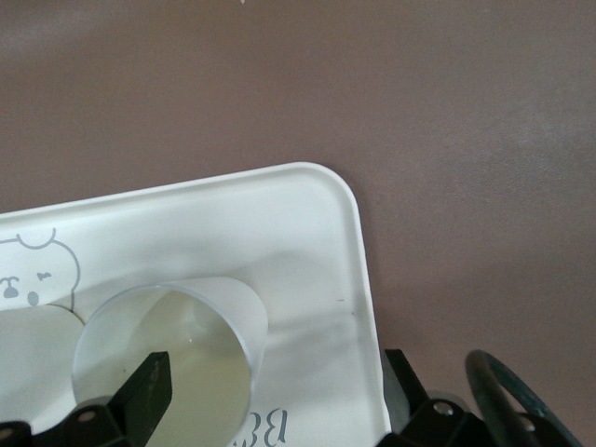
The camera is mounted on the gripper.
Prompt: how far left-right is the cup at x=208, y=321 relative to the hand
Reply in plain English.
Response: To be in line with the cup at x=208, y=321, the fingertips should slide 46 mm left.

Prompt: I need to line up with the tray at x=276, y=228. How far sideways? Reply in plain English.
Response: The TCP must translate sideways to align with the tray, by 3 mm left.

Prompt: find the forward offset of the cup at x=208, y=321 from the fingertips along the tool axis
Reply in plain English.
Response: The axial distance from the jaws to the cup at x=208, y=321 is 62 mm.

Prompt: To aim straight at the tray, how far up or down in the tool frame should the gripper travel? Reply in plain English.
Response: To bring the jaws onto the tray vertically in the wrist view, the gripper should travel 51 mm up.

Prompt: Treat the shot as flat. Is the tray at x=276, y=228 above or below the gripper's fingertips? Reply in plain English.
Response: In the shot, the tray at x=276, y=228 is above the gripper's fingertips.

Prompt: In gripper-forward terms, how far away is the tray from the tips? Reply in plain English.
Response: Projected onto the approach axis, the distance from the fingertips to the tray comes to 64 mm.

